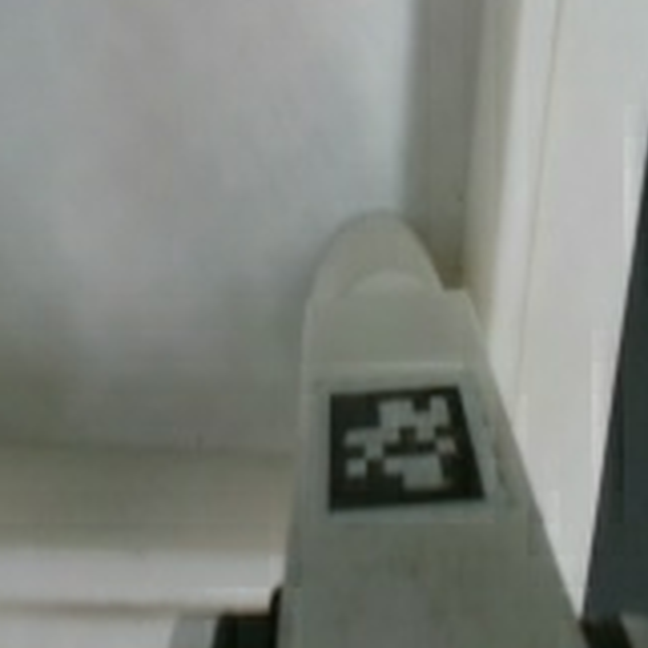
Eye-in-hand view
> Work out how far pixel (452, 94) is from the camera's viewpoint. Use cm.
around 14.2 centimeters
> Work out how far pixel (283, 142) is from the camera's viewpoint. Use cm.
around 14.2 centimeters
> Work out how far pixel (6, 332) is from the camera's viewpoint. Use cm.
around 14.8 centimeters
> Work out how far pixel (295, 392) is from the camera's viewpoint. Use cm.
around 15.3 centimeters
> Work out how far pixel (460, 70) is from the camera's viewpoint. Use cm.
around 14.1 centimeters
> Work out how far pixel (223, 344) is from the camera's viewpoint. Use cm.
around 15.0 centimeters
